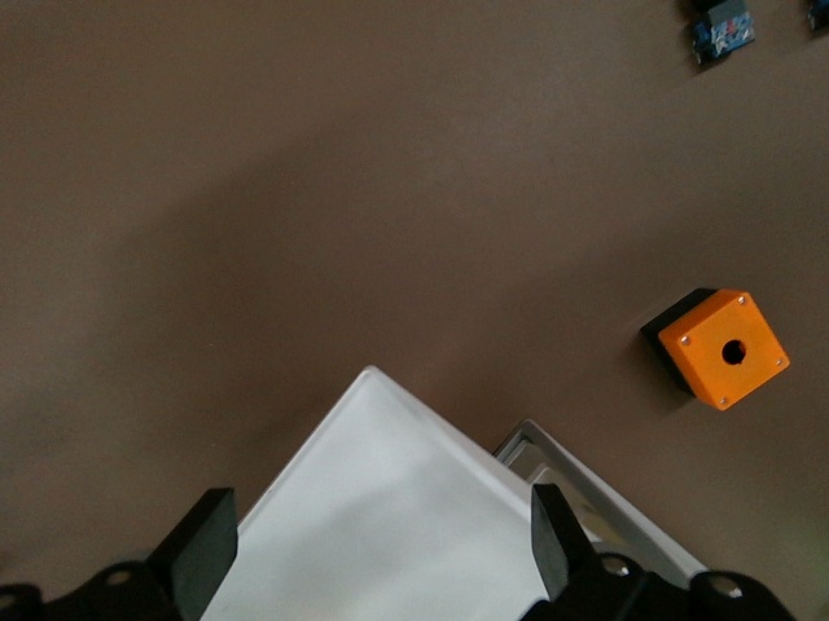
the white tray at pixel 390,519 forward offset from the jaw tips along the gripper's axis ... 8.5 cm
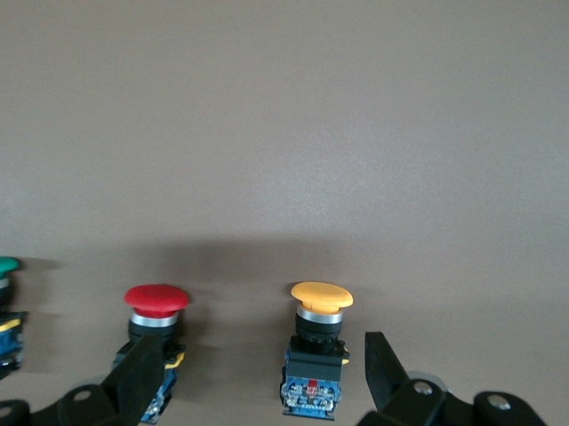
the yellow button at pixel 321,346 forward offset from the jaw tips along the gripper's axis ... 4.9 cm
